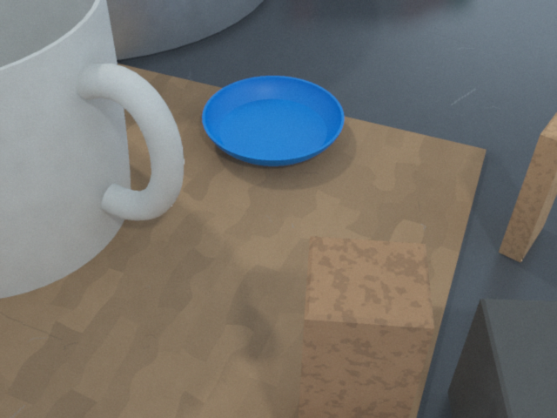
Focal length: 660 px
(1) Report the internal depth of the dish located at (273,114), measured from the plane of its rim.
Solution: 8 mm
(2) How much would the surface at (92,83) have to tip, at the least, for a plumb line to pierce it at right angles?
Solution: 67°
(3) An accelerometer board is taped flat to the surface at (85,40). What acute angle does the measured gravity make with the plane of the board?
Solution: 0°
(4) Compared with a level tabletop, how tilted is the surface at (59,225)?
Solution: 86°
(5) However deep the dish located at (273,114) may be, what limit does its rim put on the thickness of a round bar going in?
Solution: 57 mm
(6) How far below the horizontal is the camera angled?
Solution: 44°
